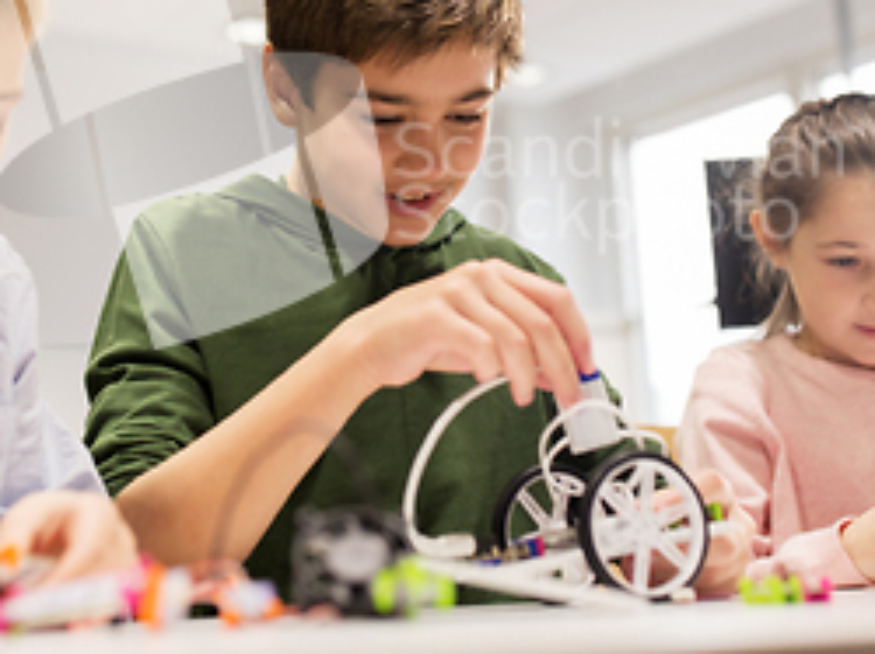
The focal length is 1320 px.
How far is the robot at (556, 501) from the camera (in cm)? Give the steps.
Edges: (402, 513), (722, 513)
Real size ≈ 14.5 cm
Size in pixels = 722 - 402 = 320 px
Depth = focal length × real size / size in pixels = 1320 × 14.5 / 320 = 59.8 cm
